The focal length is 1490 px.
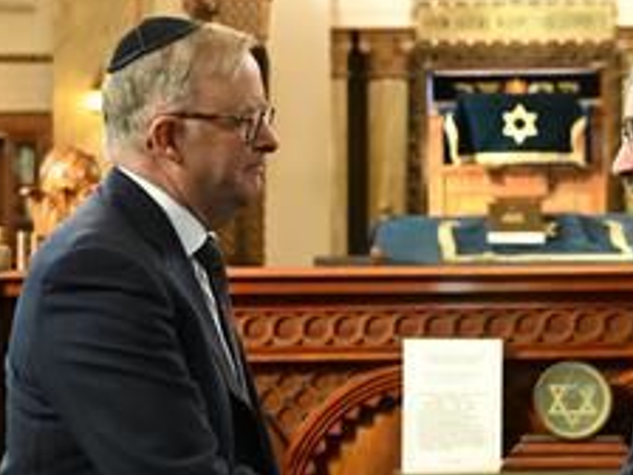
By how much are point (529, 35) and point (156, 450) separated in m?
12.0

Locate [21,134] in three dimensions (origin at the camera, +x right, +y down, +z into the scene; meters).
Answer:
(-2.47, -0.87, 13.25)

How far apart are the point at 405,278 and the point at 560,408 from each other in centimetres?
55

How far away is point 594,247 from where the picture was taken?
7745 millimetres

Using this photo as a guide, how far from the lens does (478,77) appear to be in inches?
547

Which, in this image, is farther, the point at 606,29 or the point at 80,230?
the point at 606,29

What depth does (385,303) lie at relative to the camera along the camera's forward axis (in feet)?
13.5

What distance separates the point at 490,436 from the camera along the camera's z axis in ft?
13.0

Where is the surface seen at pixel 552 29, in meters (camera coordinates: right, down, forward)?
(2.16, -1.91, 13.62)

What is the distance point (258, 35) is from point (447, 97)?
1.99 metres

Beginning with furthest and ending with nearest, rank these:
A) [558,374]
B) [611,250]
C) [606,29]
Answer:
[606,29], [611,250], [558,374]

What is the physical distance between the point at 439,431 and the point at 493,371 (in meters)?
0.21

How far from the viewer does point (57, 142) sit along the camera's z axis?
1281 centimetres

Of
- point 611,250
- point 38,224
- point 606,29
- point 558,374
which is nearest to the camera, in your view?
point 558,374

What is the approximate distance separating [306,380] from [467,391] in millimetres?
463

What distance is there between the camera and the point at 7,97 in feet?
43.5

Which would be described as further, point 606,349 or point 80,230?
point 606,349

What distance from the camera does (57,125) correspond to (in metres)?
12.8

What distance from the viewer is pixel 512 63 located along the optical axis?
45.5 ft

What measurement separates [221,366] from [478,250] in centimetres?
566

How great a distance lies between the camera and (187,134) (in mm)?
2275

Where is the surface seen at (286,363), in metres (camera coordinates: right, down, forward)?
(-0.08, 0.35, 4.17)

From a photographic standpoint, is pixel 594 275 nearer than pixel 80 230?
No
